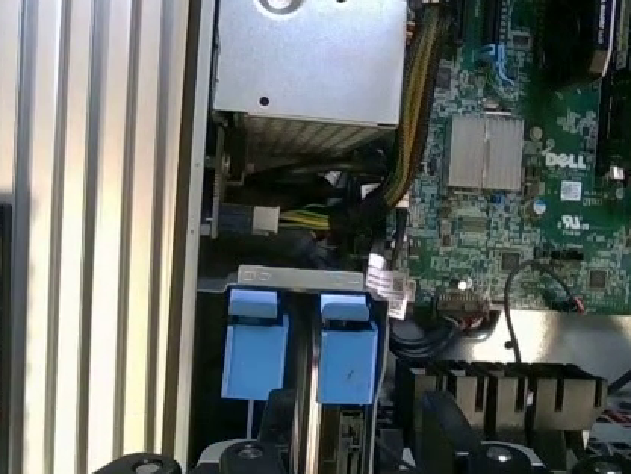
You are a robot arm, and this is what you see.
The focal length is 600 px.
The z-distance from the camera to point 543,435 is 29.1 cm.
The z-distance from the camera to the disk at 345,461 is 22.4 cm.
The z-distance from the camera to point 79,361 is 36.0 cm.
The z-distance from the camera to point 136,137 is 35.7 cm.
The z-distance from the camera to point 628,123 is 33.9 cm.
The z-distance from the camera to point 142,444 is 36.7 cm.
